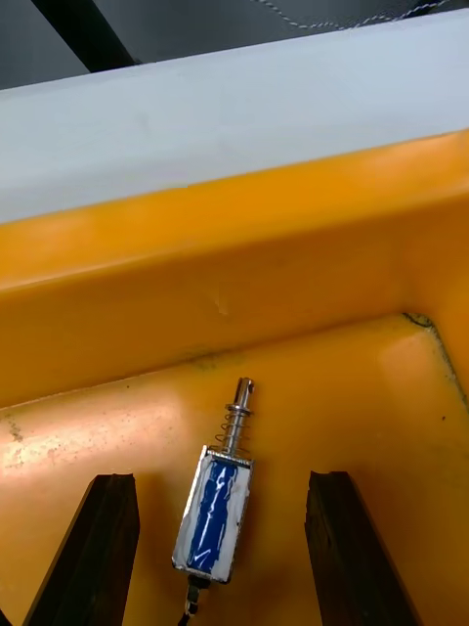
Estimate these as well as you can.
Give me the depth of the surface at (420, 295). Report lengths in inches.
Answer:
The camera is 4.8 inches from the surface at (420, 295).
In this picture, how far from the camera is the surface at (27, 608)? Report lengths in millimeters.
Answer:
Around 104 millimeters.
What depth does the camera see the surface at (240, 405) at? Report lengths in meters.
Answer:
Depth: 0.118 meters.
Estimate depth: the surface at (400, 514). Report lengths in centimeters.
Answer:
It's about 11.2 centimeters away.
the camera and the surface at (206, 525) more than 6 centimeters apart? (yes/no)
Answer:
Yes
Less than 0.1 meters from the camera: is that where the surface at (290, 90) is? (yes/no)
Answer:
No
